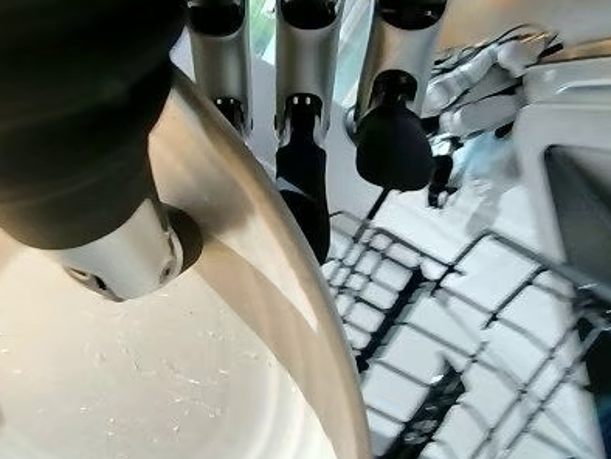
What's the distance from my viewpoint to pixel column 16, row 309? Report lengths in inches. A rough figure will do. 6 inches or so.
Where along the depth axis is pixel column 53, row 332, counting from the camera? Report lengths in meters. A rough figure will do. Around 0.16 meters.
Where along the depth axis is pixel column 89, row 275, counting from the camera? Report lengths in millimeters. Close to 84 millimeters.
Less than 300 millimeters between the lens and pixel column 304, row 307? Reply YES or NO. YES
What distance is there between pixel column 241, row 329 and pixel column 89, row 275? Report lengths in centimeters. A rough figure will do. roughly 6 centimeters
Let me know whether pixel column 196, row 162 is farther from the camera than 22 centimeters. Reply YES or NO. NO
